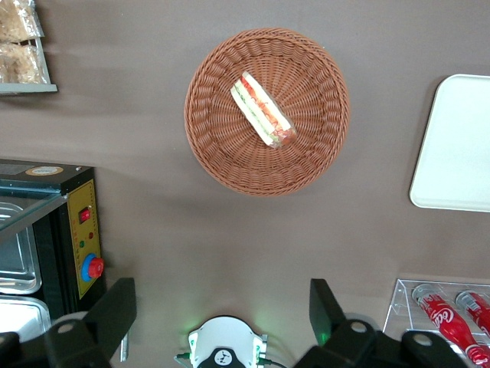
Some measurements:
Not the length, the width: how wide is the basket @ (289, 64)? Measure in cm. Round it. About 29 cm
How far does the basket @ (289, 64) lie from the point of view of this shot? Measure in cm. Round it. About 54 cm
